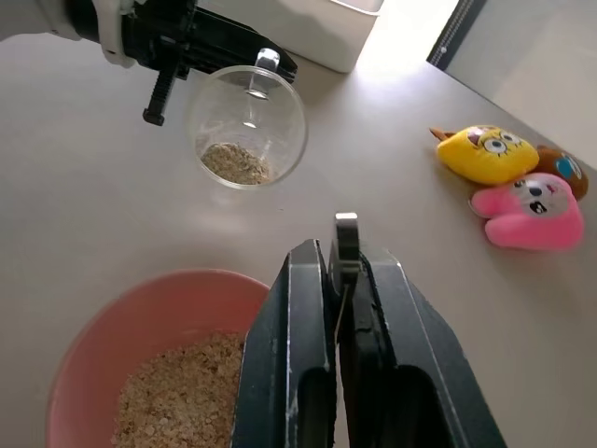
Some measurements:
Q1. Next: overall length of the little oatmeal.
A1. ~5.8 centimetres.

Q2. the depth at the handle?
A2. ~7.5 centimetres.

